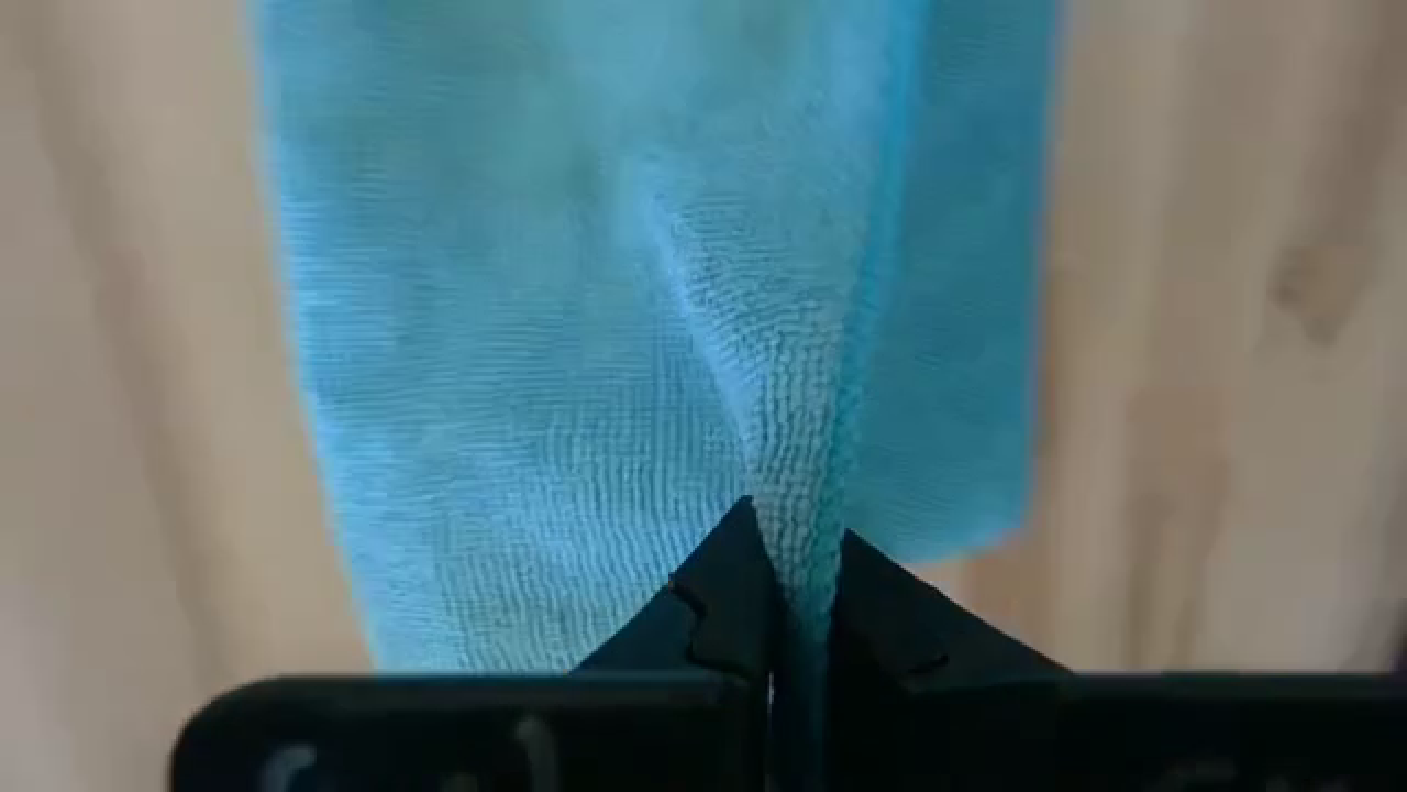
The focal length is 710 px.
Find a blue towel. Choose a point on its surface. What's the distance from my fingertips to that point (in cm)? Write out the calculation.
Where the fingertips would meet: at (775, 527), depth ≈ 11.0 cm
Blue towel: at (656, 216), depth ≈ 14.8 cm
Forward = object depth - fingertip depth = 14.8 - 11.0 = 3.8 cm
Right of the fingertips ≈ -2.1 cm
Down from the fingertips ≈ -5.8 cm
Total distance = √(forward² + right² + down²) = √(3.8² + (-2.1)² + (-5.8)²) = 7.2 cm
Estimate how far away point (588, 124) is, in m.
0.141
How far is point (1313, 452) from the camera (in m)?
0.221
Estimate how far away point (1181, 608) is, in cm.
22.7
